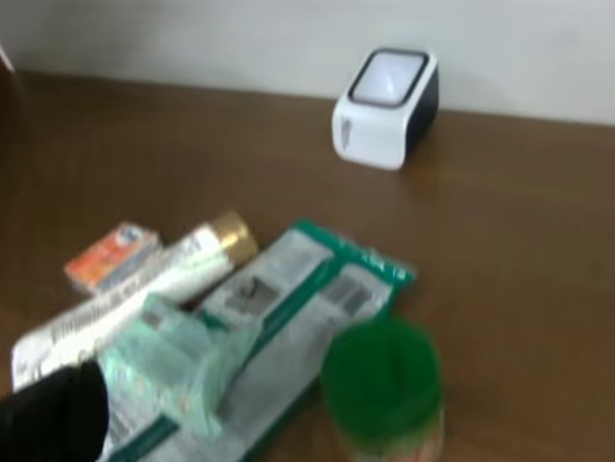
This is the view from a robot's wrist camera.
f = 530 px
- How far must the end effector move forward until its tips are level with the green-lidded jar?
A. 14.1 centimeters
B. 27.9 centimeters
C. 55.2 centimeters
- A. 14.1 centimeters
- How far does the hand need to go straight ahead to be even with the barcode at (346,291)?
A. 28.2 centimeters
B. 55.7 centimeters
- A. 28.2 centimeters
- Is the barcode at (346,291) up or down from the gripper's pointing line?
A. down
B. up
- A. down
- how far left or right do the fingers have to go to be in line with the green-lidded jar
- right: 1.4 centimeters
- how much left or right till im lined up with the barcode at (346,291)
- left: 0.8 centimeters
